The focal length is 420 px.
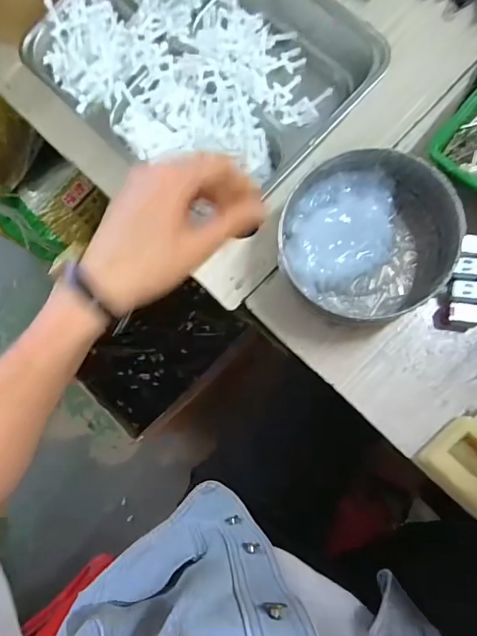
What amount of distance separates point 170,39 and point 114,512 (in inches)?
39.90

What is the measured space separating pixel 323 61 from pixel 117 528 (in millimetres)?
1048

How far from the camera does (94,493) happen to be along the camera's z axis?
1033 millimetres

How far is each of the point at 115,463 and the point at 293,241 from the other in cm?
89.3

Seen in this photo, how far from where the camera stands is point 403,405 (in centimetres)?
37.2

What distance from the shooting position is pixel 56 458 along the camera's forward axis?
3.425 ft

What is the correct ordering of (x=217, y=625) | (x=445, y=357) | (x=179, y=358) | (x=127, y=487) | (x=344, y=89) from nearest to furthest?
(x=217, y=625) → (x=445, y=357) → (x=344, y=89) → (x=179, y=358) → (x=127, y=487)

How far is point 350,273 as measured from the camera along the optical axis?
390 millimetres

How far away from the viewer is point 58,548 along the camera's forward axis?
3.192ft

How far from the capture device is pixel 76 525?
100.1cm

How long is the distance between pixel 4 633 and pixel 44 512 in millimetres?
921

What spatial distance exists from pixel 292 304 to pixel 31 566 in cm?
102.6

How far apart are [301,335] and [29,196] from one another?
890 millimetres

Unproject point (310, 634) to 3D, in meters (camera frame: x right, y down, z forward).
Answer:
(0.044, 0.195, 0.236)

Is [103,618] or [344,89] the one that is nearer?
[103,618]

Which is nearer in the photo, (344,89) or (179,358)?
(344,89)

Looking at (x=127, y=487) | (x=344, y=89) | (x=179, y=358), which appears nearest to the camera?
(x=344, y=89)

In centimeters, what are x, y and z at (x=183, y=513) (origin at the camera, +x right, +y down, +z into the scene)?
(-6.9, 24.6, 48.4)

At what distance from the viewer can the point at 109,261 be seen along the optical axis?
0.251m

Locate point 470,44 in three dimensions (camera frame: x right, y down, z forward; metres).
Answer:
(0.205, -0.240, 0.448)

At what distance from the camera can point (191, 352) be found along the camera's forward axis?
856 mm

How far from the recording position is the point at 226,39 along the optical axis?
1.390ft

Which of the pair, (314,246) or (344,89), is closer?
(314,246)
